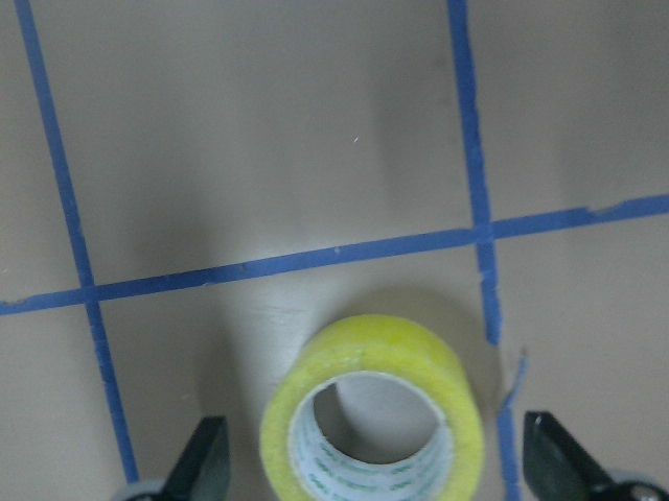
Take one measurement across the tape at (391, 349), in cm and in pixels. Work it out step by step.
Physical size: about 10.3 cm
Edge pixels: (268, 408), (476, 408)
Size in the image = 476 - 268 = 208 px
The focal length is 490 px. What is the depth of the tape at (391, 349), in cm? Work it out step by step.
Depth = focal length * physical size / size in the image = 490 * 10.3 / 208 = 24.3 cm
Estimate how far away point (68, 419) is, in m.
0.325
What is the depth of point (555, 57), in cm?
24.3
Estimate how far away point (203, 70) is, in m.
0.269
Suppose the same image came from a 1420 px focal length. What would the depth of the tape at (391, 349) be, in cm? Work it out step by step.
Depth = focal length * physical size / size in the image = 1420 * 10.3 / 208 = 70.3 cm
